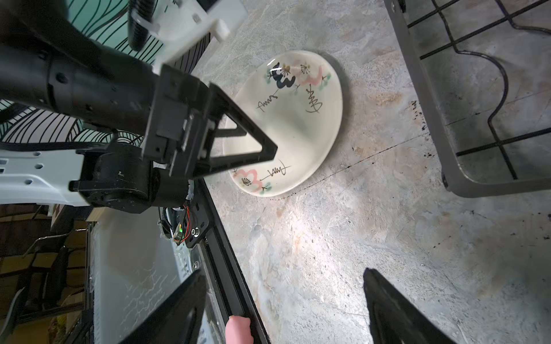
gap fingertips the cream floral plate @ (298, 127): 0.203 m
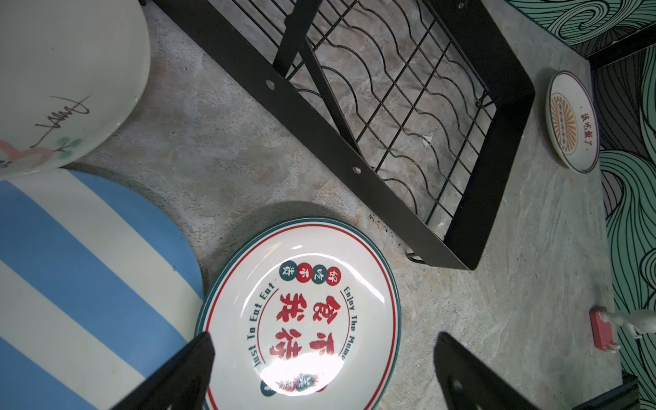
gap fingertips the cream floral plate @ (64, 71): 0.255 m
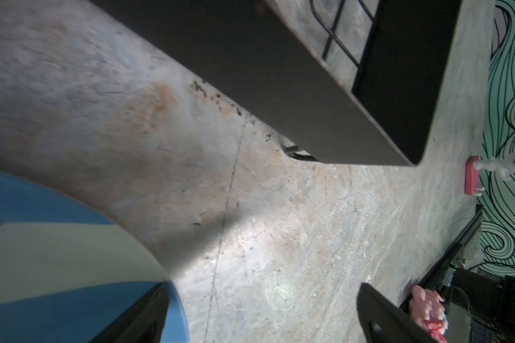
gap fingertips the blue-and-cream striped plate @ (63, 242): 0.084 m
